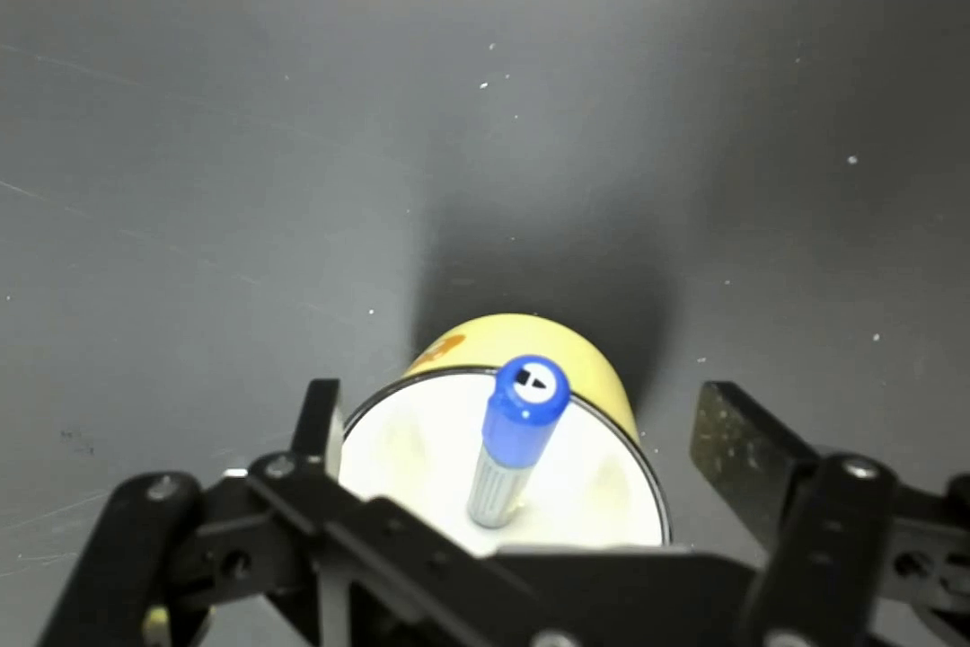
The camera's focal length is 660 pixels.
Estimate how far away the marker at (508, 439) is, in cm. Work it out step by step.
Physical span ≈ 1.6 cm
Edges: (482, 425), (540, 456)
Apparent span = √((540 − 482)² + (456 − 425)²) = 66 px
Depth = focal length × physical span / apparent span = 660 × 1.6 / 66 = 16.0 cm
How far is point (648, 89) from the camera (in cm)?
22.0
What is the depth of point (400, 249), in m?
0.257
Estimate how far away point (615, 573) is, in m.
0.092
